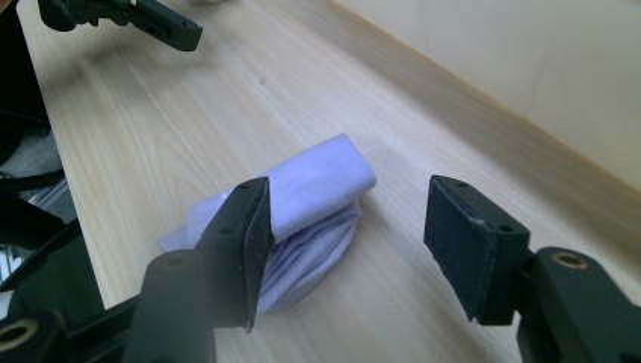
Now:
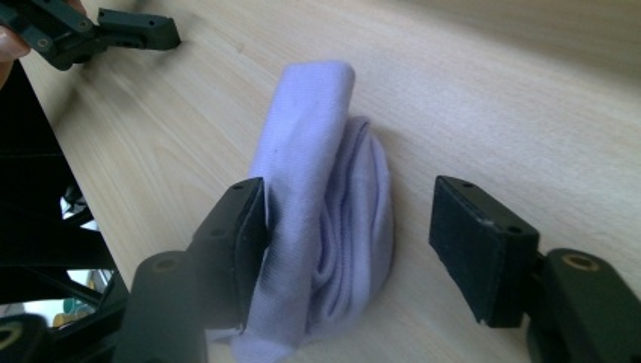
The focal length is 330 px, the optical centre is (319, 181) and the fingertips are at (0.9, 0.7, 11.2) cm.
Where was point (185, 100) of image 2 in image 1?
[199, 108]
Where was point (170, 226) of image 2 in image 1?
[155, 212]
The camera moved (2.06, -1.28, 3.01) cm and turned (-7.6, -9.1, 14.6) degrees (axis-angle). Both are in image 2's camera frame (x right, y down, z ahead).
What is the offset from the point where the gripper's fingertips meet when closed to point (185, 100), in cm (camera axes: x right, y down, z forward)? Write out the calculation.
In image 1: (199, 108)
Lens distortion: small
With the camera's turn undone = (199, 108) rotated by (7.6, 9.1, -14.6) degrees = (233, 92)
Parallax in x = 233 − 185 = 48 px
Pixels from centre = 233 − 319 = -86 px
Depth = (focal length × move right − pixels from centre × move ahead) ÷ parallax = (330 × 2.06 − (-86) × 3.01) ÷ 48 = (679.8 − (-258.86)) ÷ 48 = 938.66 ÷ 48 = 19.6 cm
Right of the camera = (x − centre x) × depth ÷ focal length = (185 − 319) × 19.6 ÷ 330 = -8.0 cm
Down from the camera = (y − centre y) × depth ÷ focal length = (100 − 181) × 19.6 ÷ 330 = -4.8 cm
Offset = (right, down, depth) − fingertips = (-8.0, -4.8, 19.6) − (0.9, 0.7, 11.2) = (-8.9, -5.5, 8.4) cm
If I closed now, would that point be between the fingertips? no
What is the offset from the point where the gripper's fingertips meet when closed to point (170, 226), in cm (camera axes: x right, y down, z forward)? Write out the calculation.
In image 1: (155, 212)
Lens distortion: small
With the camera's turn undone = (155, 212) rotated by (7.6, 9.1, -14.6) degrees = (224, 199)
Parallax in x = 224 − 170 = 54 px
Pixels from centre = 224 − 319 = -95 px
Depth = (focal length × move right − pixels from centre × move ahead) ÷ parallax = (330 × 2.06 − (-95) × 3.01) ÷ 54 = (679.8 − (-285.95)) ÷ 54 = 965.75 ÷ 54 = 17.9 cm
Right of the camera = (x − centre x) × depth ÷ focal length = (170 − 319) × 17.9 ÷ 330 = -8.1 cm
Down from the camera = (y − centre y) × depth ÷ focal length = (226 − 181) × 17.9 ÷ 330 = 2.4 cm
Offset = (right, down, depth) − fingertips = (-8.1, 2.4, 17.9) − (0.9, 0.7, 11.2) = (-9.0, 1.7, 6.7) cm
If I closed now, would that point be between the fingertips? no
